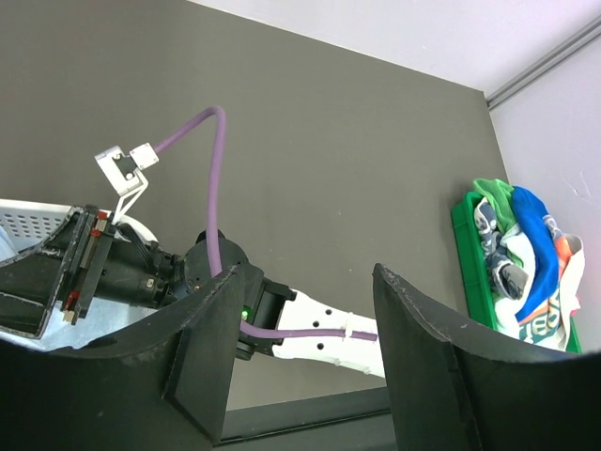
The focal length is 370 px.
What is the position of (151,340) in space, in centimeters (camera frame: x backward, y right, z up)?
(-7.3, -3.1, -2.3)

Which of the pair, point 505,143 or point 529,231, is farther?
point 505,143

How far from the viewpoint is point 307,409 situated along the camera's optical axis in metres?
0.540

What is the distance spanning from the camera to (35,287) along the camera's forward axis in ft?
0.895

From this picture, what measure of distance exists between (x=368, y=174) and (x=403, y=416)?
0.659m

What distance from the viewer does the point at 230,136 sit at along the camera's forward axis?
627mm

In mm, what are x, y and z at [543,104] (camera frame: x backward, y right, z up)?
(-920, 604, 308)

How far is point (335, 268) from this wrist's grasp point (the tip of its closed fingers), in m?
0.489

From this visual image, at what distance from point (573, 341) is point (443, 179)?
0.440 metres

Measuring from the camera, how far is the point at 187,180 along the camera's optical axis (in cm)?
56.9

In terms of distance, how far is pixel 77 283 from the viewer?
0.954ft

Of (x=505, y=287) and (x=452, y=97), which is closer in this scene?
(x=505, y=287)

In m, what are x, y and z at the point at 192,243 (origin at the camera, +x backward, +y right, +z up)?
(-0.543, -0.166, -0.026)

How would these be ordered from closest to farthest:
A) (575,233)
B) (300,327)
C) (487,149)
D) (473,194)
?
(300,327) → (473,194) → (575,233) → (487,149)

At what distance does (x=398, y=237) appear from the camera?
714 millimetres

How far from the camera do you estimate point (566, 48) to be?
0.860 m

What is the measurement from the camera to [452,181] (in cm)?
83.6

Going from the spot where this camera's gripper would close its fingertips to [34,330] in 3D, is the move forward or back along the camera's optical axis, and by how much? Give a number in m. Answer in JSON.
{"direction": "forward", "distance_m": 0.120}

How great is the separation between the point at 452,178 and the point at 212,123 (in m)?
0.544

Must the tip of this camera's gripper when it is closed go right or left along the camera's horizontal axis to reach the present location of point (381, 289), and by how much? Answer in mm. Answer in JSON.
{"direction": "right", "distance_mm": 26}

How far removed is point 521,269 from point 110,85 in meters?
0.772

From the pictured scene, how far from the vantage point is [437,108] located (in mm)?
903

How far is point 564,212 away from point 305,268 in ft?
2.207

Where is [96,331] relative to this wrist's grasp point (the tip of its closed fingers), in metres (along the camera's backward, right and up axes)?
(-0.283, -0.250, -0.106)

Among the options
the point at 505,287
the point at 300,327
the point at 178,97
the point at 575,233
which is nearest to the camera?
the point at 300,327

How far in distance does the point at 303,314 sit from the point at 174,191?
306 mm

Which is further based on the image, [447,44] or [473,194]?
[447,44]
